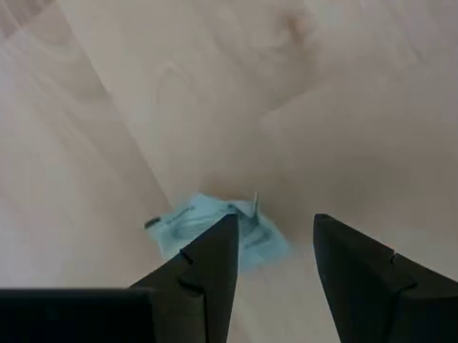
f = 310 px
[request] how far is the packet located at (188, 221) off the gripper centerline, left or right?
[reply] 3.5 cm left, approximately.
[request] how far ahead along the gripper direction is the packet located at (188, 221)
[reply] 1.9 cm from the fingertips.
